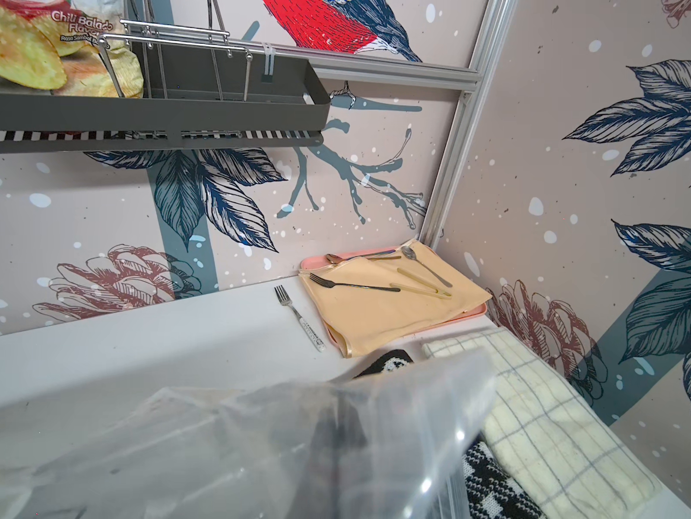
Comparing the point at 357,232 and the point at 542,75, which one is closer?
the point at 542,75

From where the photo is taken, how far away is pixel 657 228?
1.450 feet

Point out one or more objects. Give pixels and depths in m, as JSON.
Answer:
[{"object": "black-and-white knitted scarf", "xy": [491, 490], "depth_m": 0.359}]

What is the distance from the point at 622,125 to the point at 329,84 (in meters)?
0.475

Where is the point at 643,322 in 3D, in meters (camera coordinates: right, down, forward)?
(0.469, 0.092, 0.477)

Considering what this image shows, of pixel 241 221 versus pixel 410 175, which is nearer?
pixel 241 221

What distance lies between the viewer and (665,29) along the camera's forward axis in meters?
0.398

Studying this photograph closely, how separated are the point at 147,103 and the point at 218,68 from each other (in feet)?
0.424

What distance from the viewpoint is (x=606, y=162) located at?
0.480 m

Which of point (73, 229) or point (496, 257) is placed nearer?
point (73, 229)

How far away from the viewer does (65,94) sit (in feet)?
0.931

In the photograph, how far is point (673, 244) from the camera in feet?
1.414

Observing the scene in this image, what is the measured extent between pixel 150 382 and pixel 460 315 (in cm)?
59.4

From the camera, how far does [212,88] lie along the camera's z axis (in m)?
0.391

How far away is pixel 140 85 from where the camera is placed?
12.73 inches

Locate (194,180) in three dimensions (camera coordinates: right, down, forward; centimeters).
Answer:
(-27.8, -13.7, 52.4)

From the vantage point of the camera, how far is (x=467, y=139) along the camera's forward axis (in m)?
0.692

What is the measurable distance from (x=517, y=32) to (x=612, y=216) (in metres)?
0.365
